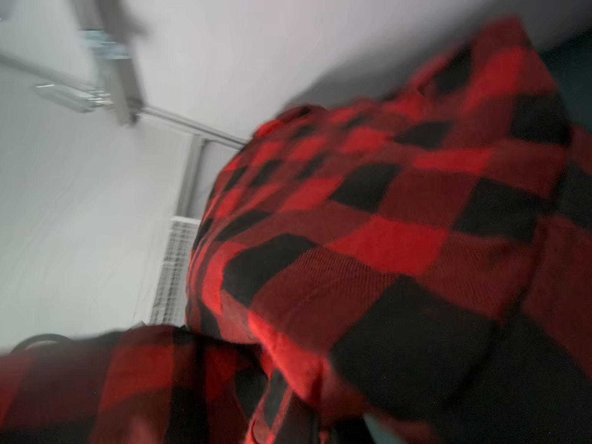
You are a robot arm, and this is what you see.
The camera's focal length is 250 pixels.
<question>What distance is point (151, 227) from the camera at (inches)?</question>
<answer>29.6</answer>
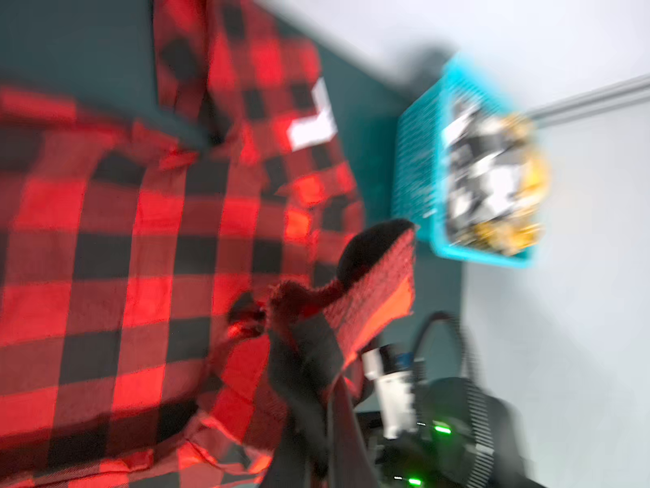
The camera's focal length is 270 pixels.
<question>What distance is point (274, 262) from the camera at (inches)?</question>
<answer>13.4</answer>
